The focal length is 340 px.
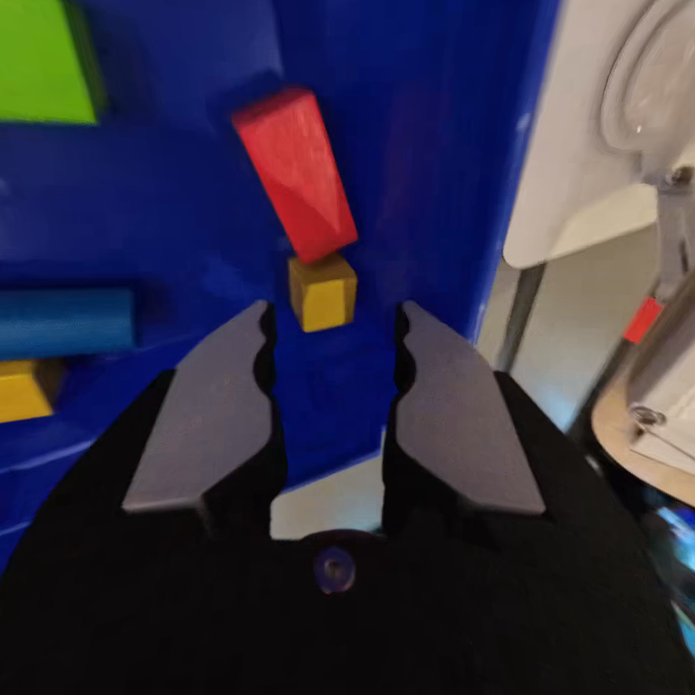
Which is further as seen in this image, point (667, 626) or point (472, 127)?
point (472, 127)

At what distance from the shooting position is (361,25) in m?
0.105

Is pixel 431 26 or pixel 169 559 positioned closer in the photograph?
pixel 169 559

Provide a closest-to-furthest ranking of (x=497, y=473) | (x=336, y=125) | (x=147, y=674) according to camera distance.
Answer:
(x=147, y=674) → (x=497, y=473) → (x=336, y=125)

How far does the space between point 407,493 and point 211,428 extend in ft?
0.145

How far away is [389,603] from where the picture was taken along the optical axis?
0.048 m

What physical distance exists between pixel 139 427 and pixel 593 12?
251 mm

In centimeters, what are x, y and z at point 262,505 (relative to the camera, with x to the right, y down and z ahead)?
(-1.9, 3.4, 7.7)

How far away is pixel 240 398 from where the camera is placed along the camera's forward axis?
0.271 feet

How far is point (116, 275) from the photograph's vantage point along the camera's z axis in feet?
0.525

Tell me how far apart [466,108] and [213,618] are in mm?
113

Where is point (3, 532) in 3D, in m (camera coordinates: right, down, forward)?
(-0.133, 0.071, 0.133)

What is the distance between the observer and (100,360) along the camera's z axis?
0.183 m

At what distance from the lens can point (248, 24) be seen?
119mm

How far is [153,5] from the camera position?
0.109 metres

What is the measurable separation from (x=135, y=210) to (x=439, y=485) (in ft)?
0.526

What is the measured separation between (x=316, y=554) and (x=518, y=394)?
6.1 cm

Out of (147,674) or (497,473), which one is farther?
(497,473)

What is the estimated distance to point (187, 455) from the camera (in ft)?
0.228

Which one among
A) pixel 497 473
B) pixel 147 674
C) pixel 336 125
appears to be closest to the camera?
pixel 147 674

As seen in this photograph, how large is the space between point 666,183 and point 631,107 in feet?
0.220

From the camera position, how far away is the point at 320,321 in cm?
18.3

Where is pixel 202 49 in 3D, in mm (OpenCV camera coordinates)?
(-53, -110, 120)
